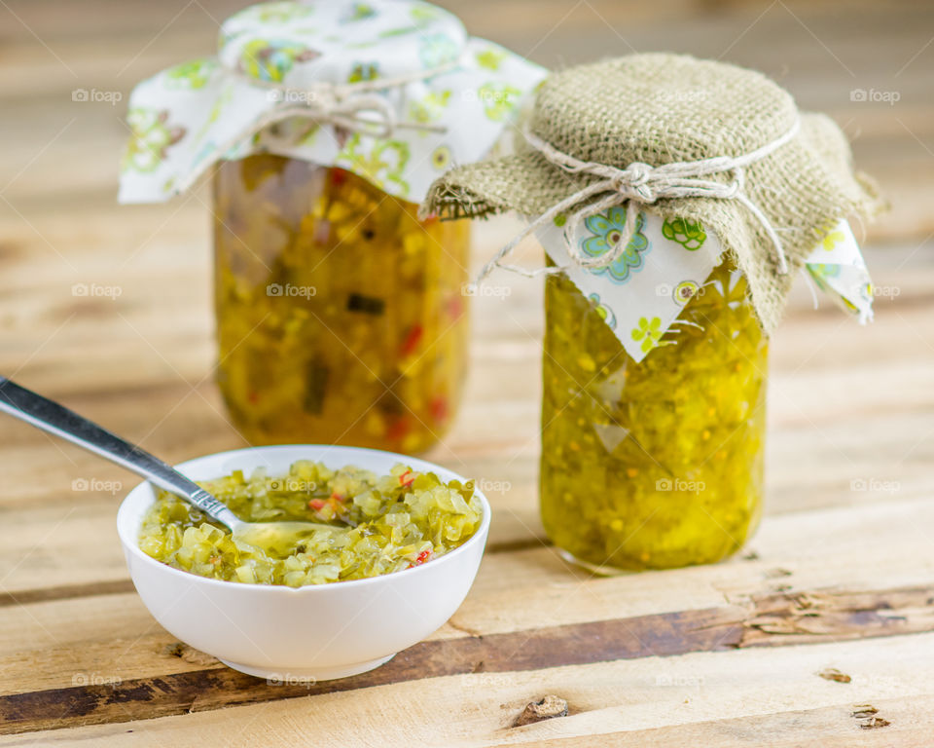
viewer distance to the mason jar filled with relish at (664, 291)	51 centimeters
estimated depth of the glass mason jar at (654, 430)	53 centimeters
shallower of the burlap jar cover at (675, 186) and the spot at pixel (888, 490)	The burlap jar cover at (675, 186)
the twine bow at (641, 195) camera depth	50 centimeters
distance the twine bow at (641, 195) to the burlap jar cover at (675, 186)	1 centimeter
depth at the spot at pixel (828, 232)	52 centimeters
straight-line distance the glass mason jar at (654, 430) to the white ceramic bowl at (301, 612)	13 centimeters
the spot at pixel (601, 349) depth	53 centimeters
